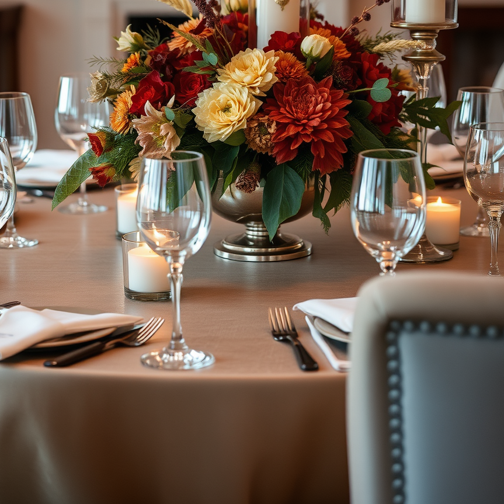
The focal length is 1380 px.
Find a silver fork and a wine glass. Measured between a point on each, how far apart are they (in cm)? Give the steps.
Silver fork: pixel (109, 344), depth ≈ 133.5 cm
Wine glass: pixel (174, 236), depth ≈ 128.3 cm
Difference across the image ≈ 12.8 cm
Depth difference = 133.5 − 128.3 = 5.2 cm
Distance = √(difference across the image² + depth difference²) = √(12.8² + 5.2²) = 13.8 cm
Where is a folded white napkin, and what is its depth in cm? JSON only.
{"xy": [34, 330], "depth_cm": 132.0}
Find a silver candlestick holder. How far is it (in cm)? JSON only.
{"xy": [417, 14], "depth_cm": 167.1}
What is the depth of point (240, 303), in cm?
148.0
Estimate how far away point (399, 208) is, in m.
1.310
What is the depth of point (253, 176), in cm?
155.3
